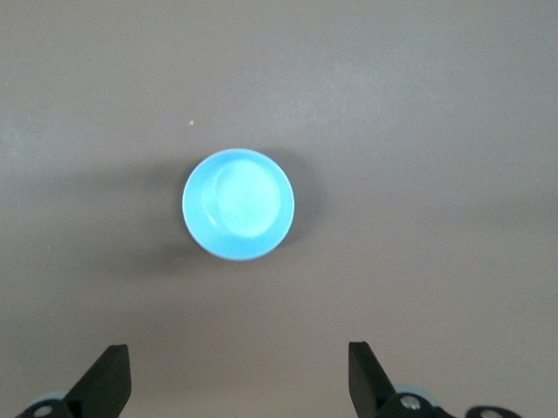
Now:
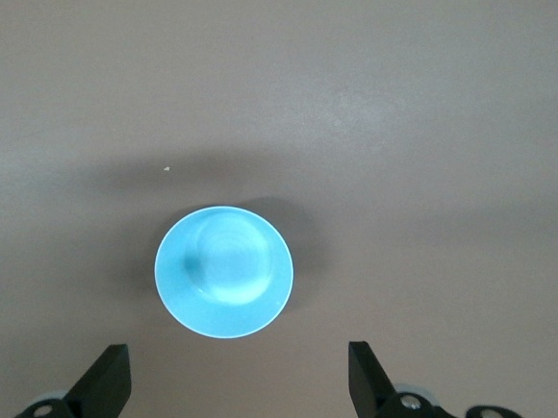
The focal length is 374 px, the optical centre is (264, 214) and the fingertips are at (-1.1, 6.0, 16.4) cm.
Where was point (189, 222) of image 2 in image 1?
[208, 166]
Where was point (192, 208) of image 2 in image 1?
[212, 155]
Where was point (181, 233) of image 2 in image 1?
[202, 175]
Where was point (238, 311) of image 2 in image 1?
[246, 242]
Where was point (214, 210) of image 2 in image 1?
[230, 155]
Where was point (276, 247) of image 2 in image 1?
[281, 187]
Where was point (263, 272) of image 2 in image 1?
[269, 210]
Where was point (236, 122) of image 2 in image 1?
[247, 84]
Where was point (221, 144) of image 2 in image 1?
[237, 102]
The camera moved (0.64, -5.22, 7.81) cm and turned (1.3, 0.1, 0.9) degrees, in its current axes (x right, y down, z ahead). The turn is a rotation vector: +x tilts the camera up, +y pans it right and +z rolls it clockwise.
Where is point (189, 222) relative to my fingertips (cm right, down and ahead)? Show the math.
In image 1: (208, 166)
Lens distortion: small
With the camera's turn undone = (208, 166) rotated by (-1.3, -0.1, -0.9) degrees = (207, 175)
Parallax in y = 175 - 222 = -47 px
Pixels from centre = 175 - 214 = -39 px
Depth = (focal length * move down - pixels from centre * move ahead) / parallax = (374 * (-5.22) - (-39) * 7.81) / (-47) = (-1952.28 - (-304.59)) / (-47) = -1647.69 / (-47) = 35.1 cm
Right of the camera = (x - centre x) * depth / focal length = (189 - 264) * 35.1 / 374 = -7.0 cm
Down from the camera = (y - centre y) * depth / focal length = (222 - 214) * 35.1 / 374 = 0.8 cm
Offset = (right, down, depth) - fingertips = (-7.0, 0.8, 35.1) - (-1.1, 6.0, 16.4) = (-5.9, -5.2, 18.7) cm
Between the fingers? no
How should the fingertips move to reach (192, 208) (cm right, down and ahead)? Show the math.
In image 1: (212, 155)
Lens distortion: small
With the camera's turn undone = (212, 155) rotated by (-1.3, -0.1, -0.9) degrees = (211, 164)
Parallax in y = 164 - 208 = -44 px
Pixels from centre = 164 - 214 = -50 px
Depth = (focal length * move down - pixels from centre * move ahead) / parallax = (374 * (-5.22) - (-50) * 7.81) / (-44) = (-1952.28 - (-390.5)) / (-44) = -1561.78 / (-44) = 35.5 cm
Right of the camera = (x - centre x) * depth / focal length = (192 - 264) * 35.5 / 374 = -6.8 cm
Down from the camera = (y - centre y) * depth / focal length = (208 - 214) * 35.5 / 374 = -0.6 cm
Offset = (right, down, depth) - fingertips = (-6.8, -0.6, 35.5) - (-1.1, 6.0, 16.4) = (-5.7, -6.6, 19.1) cm
Between the fingers? no
